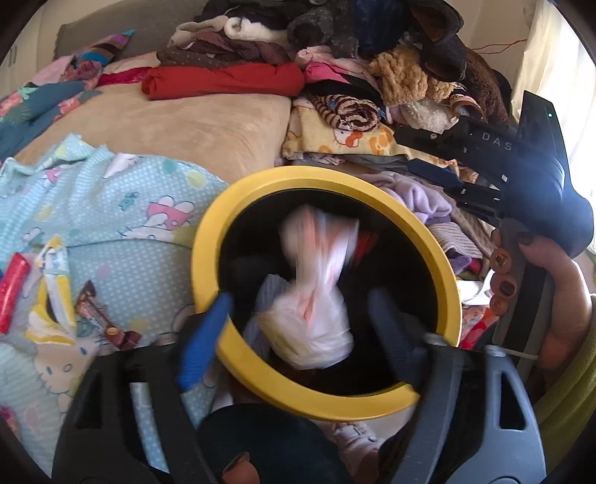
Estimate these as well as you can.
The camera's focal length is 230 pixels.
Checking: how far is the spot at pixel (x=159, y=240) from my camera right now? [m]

0.19 m

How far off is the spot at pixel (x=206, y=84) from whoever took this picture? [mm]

519 mm

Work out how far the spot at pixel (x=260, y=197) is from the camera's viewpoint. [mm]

244 mm

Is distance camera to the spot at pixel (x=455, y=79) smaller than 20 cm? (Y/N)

N

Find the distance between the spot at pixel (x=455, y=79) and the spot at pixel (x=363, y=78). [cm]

31 cm

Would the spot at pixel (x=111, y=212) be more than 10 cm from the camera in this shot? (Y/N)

Y

